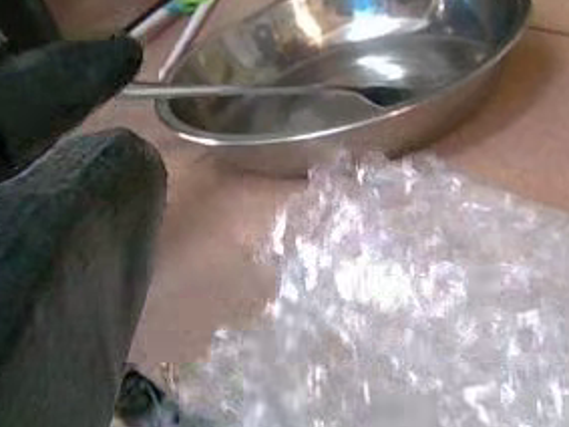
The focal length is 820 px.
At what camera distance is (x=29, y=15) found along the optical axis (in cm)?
42.6

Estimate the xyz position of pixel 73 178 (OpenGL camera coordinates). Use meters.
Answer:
(-0.021, 0.004, -0.081)

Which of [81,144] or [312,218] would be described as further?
[312,218]

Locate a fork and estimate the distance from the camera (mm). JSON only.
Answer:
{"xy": [260, 87], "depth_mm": 362}

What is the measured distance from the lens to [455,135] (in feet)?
0.99

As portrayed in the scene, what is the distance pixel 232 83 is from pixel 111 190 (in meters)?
0.30

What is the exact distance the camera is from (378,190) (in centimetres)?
15.2

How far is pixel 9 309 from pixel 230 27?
33.9cm

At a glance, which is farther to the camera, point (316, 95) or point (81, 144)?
point (316, 95)

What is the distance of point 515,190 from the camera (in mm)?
260

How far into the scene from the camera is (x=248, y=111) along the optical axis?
1.191 feet

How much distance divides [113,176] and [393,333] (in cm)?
6.9

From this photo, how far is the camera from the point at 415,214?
0.15 metres

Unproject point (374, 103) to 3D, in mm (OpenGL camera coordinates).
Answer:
(38, 46, -333)

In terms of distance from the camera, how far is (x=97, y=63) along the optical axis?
27.3 cm

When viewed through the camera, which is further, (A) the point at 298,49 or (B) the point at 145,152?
(A) the point at 298,49

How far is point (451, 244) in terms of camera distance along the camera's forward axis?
14.1cm

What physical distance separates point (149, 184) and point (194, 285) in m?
0.18
